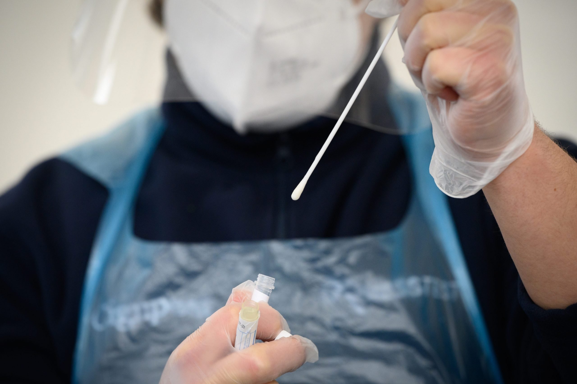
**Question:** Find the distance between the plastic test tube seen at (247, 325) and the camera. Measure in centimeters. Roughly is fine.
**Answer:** Approximately 32 centimeters.

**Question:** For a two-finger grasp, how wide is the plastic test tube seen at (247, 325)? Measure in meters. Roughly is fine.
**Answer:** Approximately 0.01 meters.

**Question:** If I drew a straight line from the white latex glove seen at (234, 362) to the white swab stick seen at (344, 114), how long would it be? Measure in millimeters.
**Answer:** Approximately 167 millimeters.

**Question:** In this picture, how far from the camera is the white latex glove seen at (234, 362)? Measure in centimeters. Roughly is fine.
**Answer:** Approximately 33 centimeters.

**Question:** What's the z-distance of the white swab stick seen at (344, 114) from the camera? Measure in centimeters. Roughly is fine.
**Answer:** Approximately 35 centimeters.

